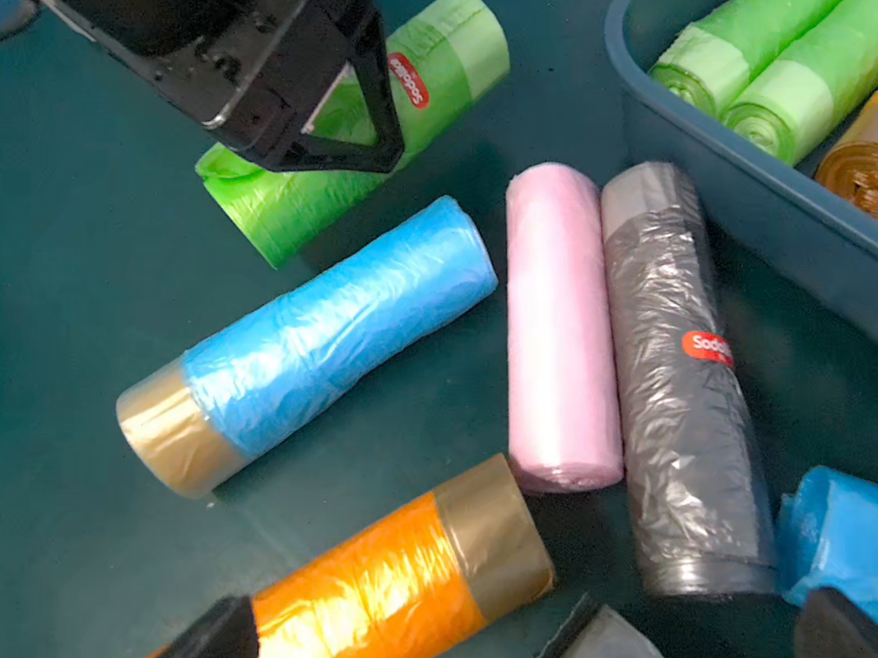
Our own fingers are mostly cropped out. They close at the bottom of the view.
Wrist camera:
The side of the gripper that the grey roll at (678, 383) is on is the right.
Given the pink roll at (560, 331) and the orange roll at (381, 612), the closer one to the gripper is the orange roll.
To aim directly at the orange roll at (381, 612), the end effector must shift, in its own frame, down.
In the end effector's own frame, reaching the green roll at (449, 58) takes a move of 29 mm to the left, 77 mm up and 206 mm forward.
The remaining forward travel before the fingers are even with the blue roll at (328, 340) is 136 mm.
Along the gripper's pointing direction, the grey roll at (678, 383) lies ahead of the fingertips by 103 mm.
